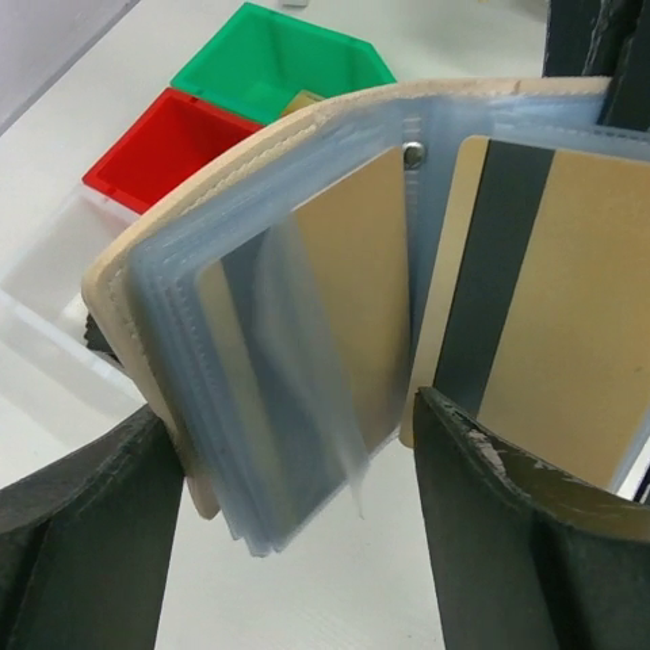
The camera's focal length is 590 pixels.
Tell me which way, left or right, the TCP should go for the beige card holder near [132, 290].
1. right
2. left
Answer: 2
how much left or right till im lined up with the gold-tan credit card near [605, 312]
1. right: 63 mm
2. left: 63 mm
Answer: 1
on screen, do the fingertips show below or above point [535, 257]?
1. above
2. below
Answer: 2
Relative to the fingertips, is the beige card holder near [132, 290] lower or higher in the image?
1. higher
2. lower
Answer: 1
